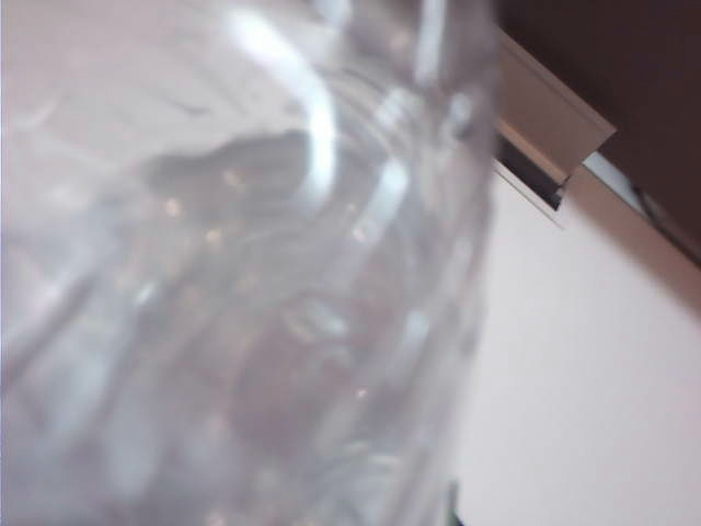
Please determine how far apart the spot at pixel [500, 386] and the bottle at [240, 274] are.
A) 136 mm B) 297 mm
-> A) 136 mm
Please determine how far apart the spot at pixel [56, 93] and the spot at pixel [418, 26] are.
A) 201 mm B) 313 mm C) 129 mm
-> B) 313 mm
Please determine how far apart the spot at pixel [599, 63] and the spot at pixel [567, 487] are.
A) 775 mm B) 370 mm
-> B) 370 mm
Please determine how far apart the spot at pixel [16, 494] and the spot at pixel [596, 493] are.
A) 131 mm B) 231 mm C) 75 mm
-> B) 231 mm
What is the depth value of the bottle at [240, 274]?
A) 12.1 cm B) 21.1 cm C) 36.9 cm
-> B) 21.1 cm
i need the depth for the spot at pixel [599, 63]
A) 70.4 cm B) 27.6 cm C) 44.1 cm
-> C) 44.1 cm
